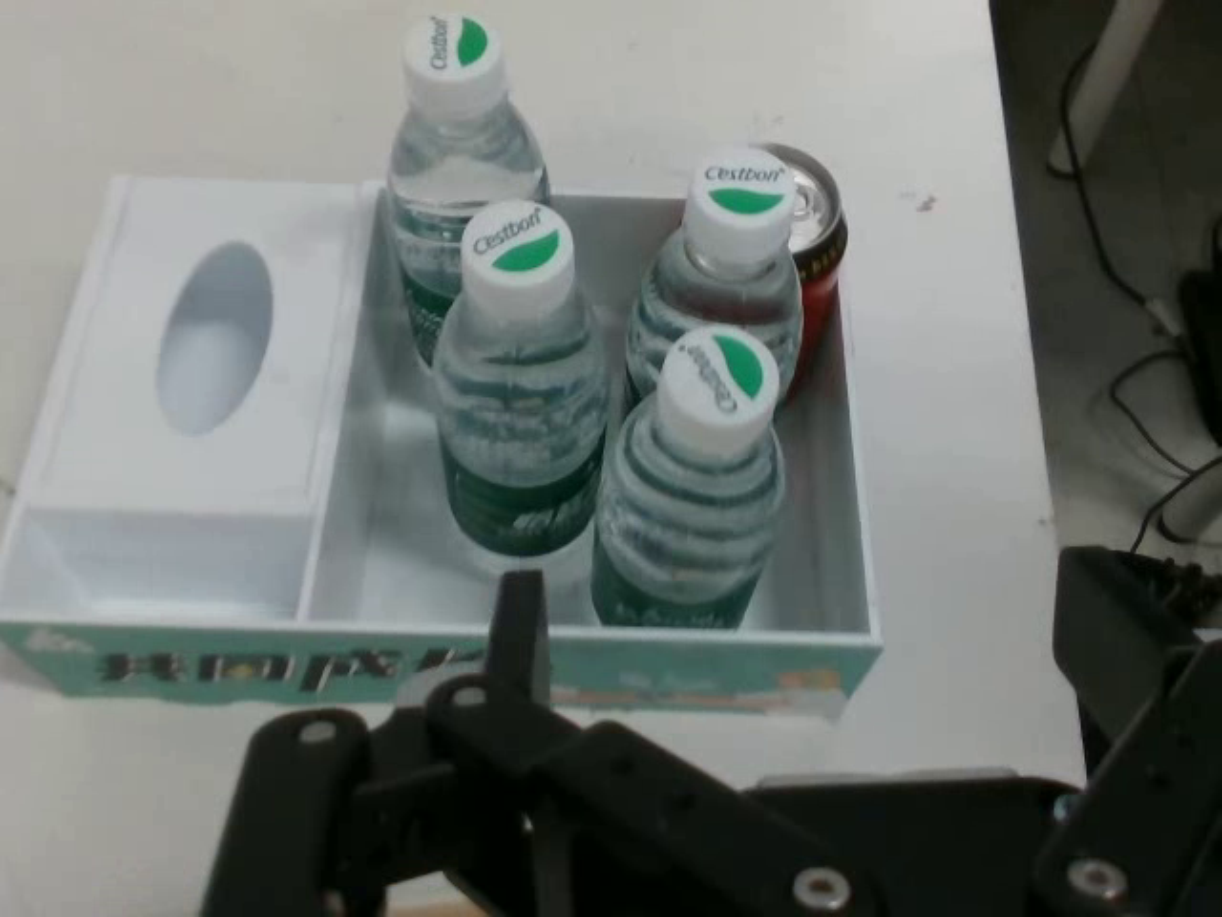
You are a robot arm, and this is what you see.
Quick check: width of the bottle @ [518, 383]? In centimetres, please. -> 5.7 centimetres.
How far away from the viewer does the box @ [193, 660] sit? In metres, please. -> 0.404 metres.
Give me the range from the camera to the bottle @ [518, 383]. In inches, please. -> 13.8 inches.
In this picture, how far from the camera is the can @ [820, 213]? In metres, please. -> 0.429 metres.
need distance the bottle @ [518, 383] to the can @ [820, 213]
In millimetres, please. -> 148 millimetres.
